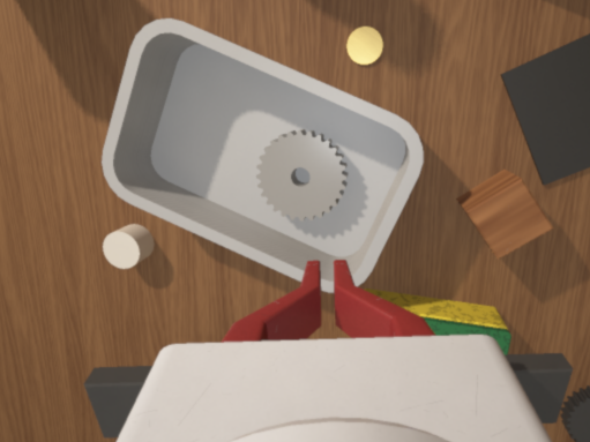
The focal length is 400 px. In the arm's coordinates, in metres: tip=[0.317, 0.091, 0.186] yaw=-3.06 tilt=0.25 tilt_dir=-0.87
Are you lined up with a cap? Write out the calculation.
Cap: at (128, 246)
Spot straight below the gripper: (351, 203)
Error right in the picture ≈ -0.157 m
Error up in the picture ≈ -0.028 m
Picture right, in the arm's axes = (cos(yaw), sin(yaw)) = (cos(-3.06), sin(-3.06)) = (-0.997, -0.082)
Picture up, in the arm's axes = (-sin(yaw), cos(yaw)) = (0.082, -0.997)
Move = error right * picture right + error up * picture up = -0.157 * (-0.997, -0.082) + (-0.028) * (0.082, -0.997) = (0.154, 0.041) m
Target = tip + move = (0.317, 0.091) + (0.154, 0.041) = (0.471, 0.132) m
Distance to move = sqrt(0.154^2 + 0.041^2) = 0.159 m
Lined up (within 0.02 m)? 0.159 >= 0.02, so no
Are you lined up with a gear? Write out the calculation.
Gear: at (286, 180)
Spot straight below the gripper: (351, 203)
Error right in the picture ≈ -0.041 m
Error up in the picture ≈ 0.018 m
Picture right, in the arm's axes = (cos(yaw), sin(yaw)) = (cos(-3.06), sin(-3.06)) = (-0.997, -0.082)
Picture up, in the arm's axes = (-sin(yaw), cos(yaw)) = (0.082, -0.997)
Move = error right * picture right + error up * picture up = -0.041 * (-0.997, -0.082) + 0.018 * (0.082, -0.997) = (0.042, -0.015) m
Target = tip + move = (0.317, 0.091) + (0.042, -0.015) = (0.359, 0.076) m
Distance to move = sqrt(0.042^2 + (-0.015)^2) = 0.045 m
Lined up (within 0.02 m)? 0.045 >= 0.02, so no
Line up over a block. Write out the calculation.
Block: at (505, 212)
Spot straight below the gripper: (351, 203)
Error right in the picture ≈ 0.090 m
Error up in the picture ≈ 0.003 m
Picture right, in the arm's axes = (cos(yaw), sin(yaw)) = (cos(-3.06), sin(-3.06)) = (-0.997, -0.082)
Picture up, in the arm's axes = (-sin(yaw), cos(yaw)) = (0.082, -0.997)
Move = error right * picture right + error up * picture up = 0.090 * (-0.997, -0.082) + 0.003 * (0.082, -0.997) = (-0.089, -0.010) m
Target = tip + move = (0.317, 0.091) + (-0.089, -0.010) = (0.228, 0.081) m
Distance to move = sqrt((-0.089)^2 + (-0.010)^2) = 0.090 m
Lined up before the move (within 0.02 m)? 0.090 >= 0.02, so no
